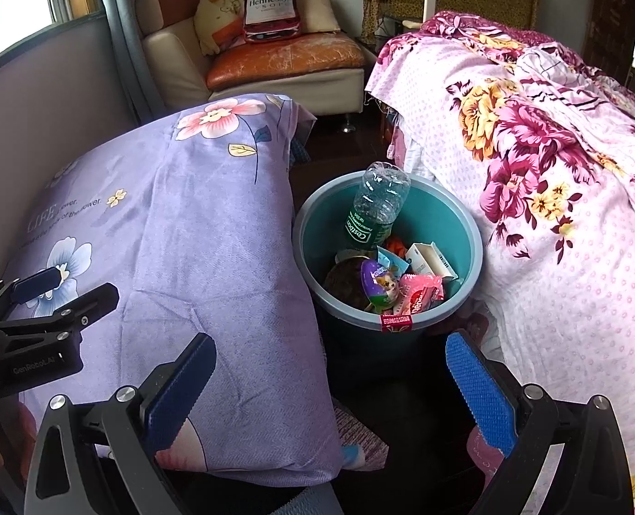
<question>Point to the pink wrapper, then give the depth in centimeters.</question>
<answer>[420, 294], 35.7 centimeters</answer>
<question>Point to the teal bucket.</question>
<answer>[465, 239]</answer>
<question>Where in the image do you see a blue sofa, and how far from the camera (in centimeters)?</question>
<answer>I can't tell, because I don't see any blue sofa.</answer>
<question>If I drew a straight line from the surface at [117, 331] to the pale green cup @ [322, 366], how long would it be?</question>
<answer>This image doesn't seem to have a pale green cup in it.</answer>
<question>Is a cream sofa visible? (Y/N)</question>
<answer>Y</answer>
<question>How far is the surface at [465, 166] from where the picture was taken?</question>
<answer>36.5 centimeters</answer>
